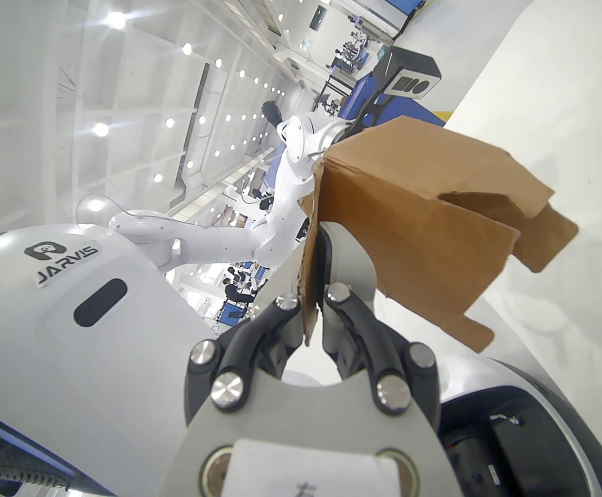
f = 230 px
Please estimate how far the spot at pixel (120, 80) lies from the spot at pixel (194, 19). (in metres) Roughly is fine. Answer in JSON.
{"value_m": 2.0}

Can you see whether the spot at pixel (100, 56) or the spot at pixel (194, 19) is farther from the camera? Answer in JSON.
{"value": "spot at pixel (194, 19)"}

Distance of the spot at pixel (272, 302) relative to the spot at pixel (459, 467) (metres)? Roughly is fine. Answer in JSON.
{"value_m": 0.8}

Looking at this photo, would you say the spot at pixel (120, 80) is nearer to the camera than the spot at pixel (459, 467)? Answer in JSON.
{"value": false}

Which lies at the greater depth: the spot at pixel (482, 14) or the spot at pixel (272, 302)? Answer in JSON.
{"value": "spot at pixel (482, 14)"}

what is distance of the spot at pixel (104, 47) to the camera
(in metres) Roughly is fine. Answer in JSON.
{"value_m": 3.0}

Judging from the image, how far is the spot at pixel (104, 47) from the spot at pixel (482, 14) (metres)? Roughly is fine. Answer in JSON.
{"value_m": 4.9}

